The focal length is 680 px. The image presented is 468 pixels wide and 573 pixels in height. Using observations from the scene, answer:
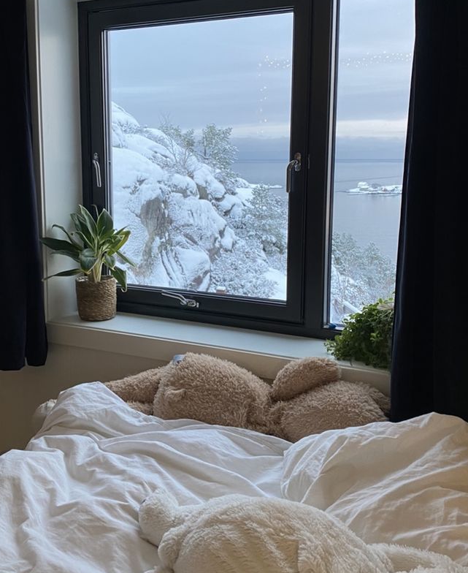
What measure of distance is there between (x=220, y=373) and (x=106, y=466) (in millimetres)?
441

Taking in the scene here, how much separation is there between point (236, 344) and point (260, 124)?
74cm

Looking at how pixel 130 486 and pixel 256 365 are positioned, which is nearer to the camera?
pixel 130 486

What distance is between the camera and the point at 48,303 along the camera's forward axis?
2.51m

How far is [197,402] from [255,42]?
3.91 feet

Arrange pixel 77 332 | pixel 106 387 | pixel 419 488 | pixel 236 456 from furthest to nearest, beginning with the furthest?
pixel 77 332 > pixel 106 387 > pixel 236 456 > pixel 419 488

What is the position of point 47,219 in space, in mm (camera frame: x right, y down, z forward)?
(-674, -242, 2454)

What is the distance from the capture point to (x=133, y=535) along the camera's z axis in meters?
1.40

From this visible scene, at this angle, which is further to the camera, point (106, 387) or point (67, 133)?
point (67, 133)

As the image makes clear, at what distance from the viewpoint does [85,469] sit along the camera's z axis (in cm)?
166

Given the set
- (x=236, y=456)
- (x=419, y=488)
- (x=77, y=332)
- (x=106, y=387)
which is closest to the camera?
(x=419, y=488)

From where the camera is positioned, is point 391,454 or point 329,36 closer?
point 391,454

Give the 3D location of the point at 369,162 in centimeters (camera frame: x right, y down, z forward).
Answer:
(42, -39, 212)

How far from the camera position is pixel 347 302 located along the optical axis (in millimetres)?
2224

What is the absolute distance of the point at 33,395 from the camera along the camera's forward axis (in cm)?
258

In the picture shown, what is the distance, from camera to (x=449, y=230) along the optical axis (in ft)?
5.46

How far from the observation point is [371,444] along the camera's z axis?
1.49 metres

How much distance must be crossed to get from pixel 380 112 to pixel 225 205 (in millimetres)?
613

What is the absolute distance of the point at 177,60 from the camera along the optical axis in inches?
94.6

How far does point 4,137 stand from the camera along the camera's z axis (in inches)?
91.0

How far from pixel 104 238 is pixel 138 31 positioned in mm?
756

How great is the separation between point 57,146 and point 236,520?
1.74 m

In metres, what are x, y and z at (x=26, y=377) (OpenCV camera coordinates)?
(-0.80, 0.35, 2.59)
